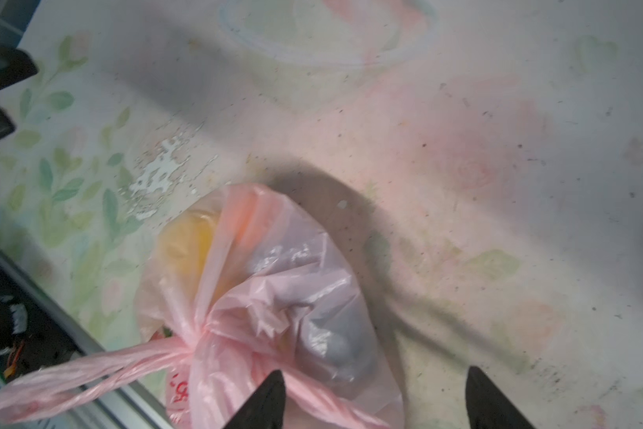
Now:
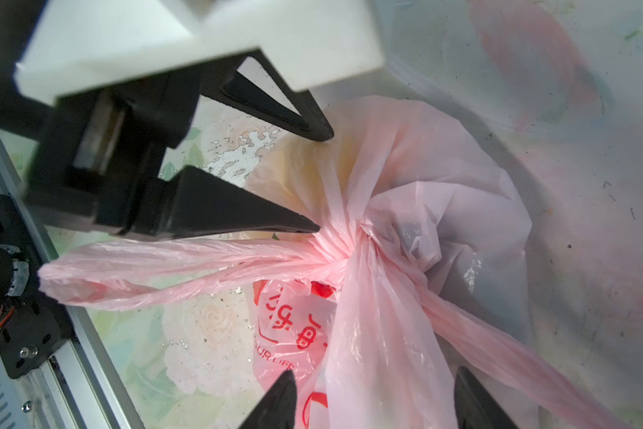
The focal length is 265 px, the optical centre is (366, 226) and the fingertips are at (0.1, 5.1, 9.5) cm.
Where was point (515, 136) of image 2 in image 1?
[366, 70]
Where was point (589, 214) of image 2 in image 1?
[434, 114]
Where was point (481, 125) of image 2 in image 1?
[337, 71]
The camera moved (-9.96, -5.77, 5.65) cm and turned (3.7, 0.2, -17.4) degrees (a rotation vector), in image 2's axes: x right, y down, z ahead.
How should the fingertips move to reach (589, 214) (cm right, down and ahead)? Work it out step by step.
In image 1: (434, 114)
Lens distortion: small
Corrected for the turn = (434, 114) rotated by (-3.7, -0.2, 17.4) degrees = (459, 158)
Shift in x = 459 - 589 = -130 px
Pixels from centre = 459 - 366 = 93 px
Depth = (focal length * move right - pixels from centre * move ahead) / shift = (265 * (-9.96) - 93 * 5.65) / (-130) = (-2639.4 - 525.45) / (-130) = -3164.85 / (-130) = 24.3 cm
Right of the camera ≈ 20.6 cm
Down from the camera ≈ -1.1 cm
Offset = (right, down, depth) - fingertips = (20.6, -1.1, 24.3) - (0.1, 5.1, 9.5) = (20.5, -6.2, 14.8) cm
Between the fingers? no
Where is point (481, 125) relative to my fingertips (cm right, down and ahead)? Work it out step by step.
In image 1: (337, 71)
Lens distortion: small
Corrected for the turn = (337, 71) rotated by (-3.7, -0.2, 17.4) degrees = (381, 91)
Shift in x = 381 - 481 = -100 px
Pixels from centre = 381 - 366 = 15 px
Depth = (focal length * move right - pixels from centre * move ahead) / shift = (265 * (-9.96) - 15 * 5.65) / (-100) = (-2639.4 - 84.75) / (-100) = -2724.15 / (-100) = 27.2 cm
Right of the camera ≈ 11.8 cm
Down from the camera ≈ -9.7 cm
Offset = (right, down, depth) - fingertips = (11.8, -9.7, 27.2) - (0.1, 5.1, 9.5) = (11.7, -14.8, 17.7) cm
Between the fingers? no
